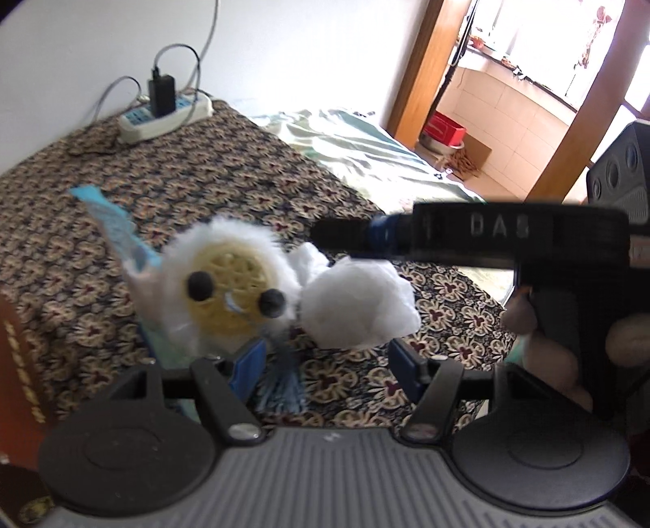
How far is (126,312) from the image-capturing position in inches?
8.94

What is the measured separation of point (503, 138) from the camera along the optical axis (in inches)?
80.80

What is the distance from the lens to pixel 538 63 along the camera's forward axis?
147.2 centimetres

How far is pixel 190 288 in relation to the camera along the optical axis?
0.171 metres

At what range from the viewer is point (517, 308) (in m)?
0.117

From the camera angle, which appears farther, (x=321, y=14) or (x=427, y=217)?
(x=321, y=14)

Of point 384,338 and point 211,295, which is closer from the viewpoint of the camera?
point 211,295

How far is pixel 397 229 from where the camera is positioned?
0.371 feet

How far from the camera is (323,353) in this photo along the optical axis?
0.251 meters

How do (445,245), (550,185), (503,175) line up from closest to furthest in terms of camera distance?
(445,245)
(550,185)
(503,175)

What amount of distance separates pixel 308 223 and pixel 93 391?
28.5cm

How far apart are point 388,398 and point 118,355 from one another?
0.766ft

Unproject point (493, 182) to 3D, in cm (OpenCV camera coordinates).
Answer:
(139.7, -76.7, 232.8)

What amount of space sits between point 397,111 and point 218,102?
103.1 centimetres

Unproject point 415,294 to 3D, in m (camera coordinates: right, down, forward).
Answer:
(0.086, 0.026, 0.314)

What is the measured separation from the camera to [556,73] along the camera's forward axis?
1412mm

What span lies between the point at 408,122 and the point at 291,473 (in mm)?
1600

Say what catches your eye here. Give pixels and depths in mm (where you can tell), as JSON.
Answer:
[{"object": "blue header", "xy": [110, 228]}, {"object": "pale green sheet", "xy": [366, 146], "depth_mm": 750}, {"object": "patterned tablecloth", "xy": [203, 175], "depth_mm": 366}, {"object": "fluffy white plush toy", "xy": [232, 284], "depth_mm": 187}, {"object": "power strip", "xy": [157, 127], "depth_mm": 393}]
